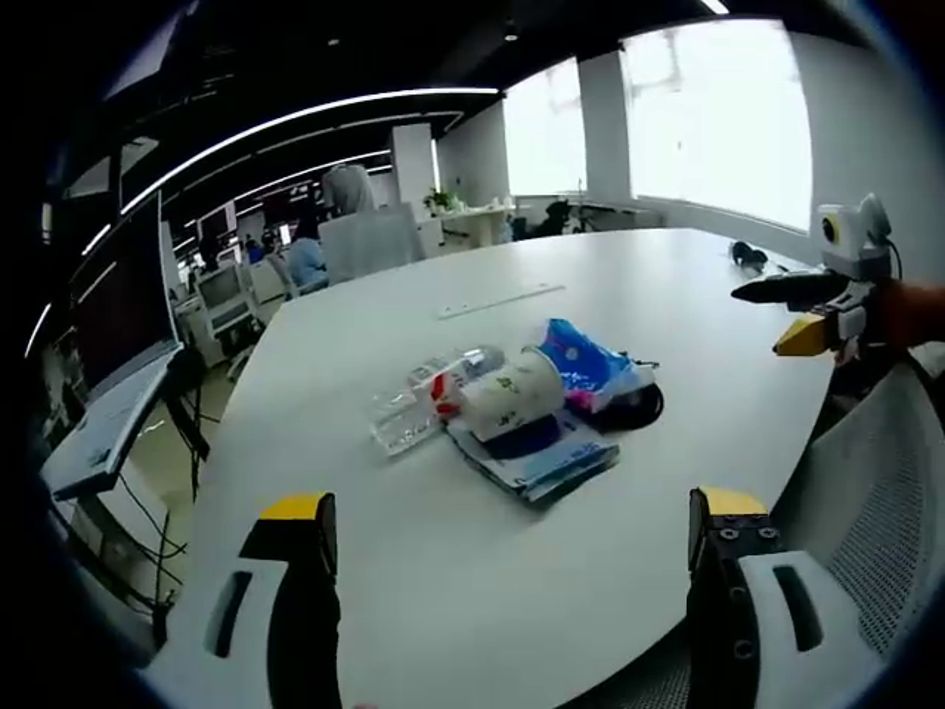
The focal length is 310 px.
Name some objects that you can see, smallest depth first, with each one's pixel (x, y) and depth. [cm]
1. white paper cup: [529, 387], 26.9 cm
2. clear plastic bottle: [402, 420], 31.4 cm
3. blue plastic packet: [592, 374], 32.8 cm
4. white plastic strip: [449, 312], 60.9 cm
5. grey mesh chair: [359, 244], 117.6 cm
6. green potted plant: [437, 201], 332.5 cm

